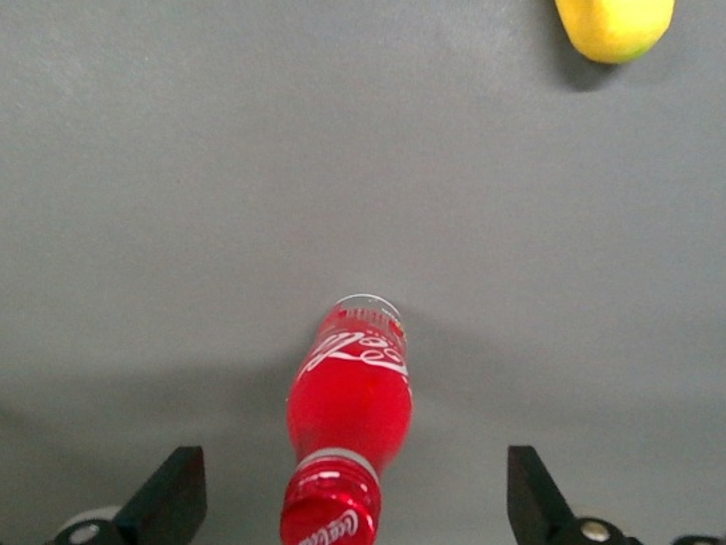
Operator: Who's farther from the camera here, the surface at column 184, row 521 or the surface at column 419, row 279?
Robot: the surface at column 419, row 279
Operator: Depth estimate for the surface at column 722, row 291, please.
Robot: 0.309 m
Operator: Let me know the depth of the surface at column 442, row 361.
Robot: 0.321 m
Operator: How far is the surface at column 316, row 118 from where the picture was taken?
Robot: 0.297 m
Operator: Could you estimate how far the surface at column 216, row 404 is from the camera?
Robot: 0.329 m
